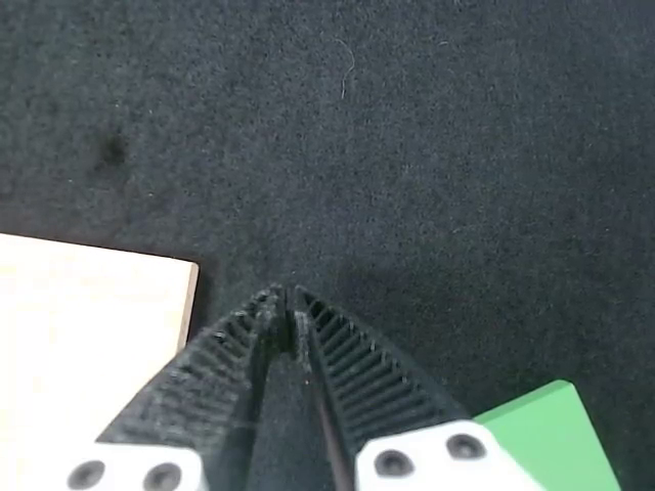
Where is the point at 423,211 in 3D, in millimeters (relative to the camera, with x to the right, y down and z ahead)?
(34, -9, 157)

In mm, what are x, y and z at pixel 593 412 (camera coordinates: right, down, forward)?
(87, 56, 150)

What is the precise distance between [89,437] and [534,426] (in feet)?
0.440

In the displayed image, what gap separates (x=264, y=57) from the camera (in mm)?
163

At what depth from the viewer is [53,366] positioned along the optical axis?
145 mm

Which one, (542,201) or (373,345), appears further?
(542,201)

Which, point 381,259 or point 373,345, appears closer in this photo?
point 373,345

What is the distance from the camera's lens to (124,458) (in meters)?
0.076

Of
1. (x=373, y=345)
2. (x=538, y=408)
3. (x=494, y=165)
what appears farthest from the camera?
(x=494, y=165)

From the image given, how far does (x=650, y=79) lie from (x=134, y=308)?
0.196m

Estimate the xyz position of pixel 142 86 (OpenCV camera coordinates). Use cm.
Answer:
(-6.1, -5.2, 16.0)

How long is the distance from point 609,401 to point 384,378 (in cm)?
9.9

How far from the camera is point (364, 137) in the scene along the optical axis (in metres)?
0.160

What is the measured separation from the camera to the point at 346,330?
4.48 inches

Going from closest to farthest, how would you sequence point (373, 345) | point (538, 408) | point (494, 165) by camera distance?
point (373, 345), point (538, 408), point (494, 165)

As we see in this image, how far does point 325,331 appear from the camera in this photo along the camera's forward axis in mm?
115

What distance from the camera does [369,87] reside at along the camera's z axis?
16.3cm

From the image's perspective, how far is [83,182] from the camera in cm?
15.4

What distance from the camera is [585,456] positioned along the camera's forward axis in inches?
5.42

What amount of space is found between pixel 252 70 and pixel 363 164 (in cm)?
5.1

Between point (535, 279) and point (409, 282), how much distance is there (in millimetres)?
42

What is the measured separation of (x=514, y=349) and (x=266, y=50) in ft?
0.431

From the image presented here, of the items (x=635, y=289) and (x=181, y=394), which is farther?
(x=635, y=289)
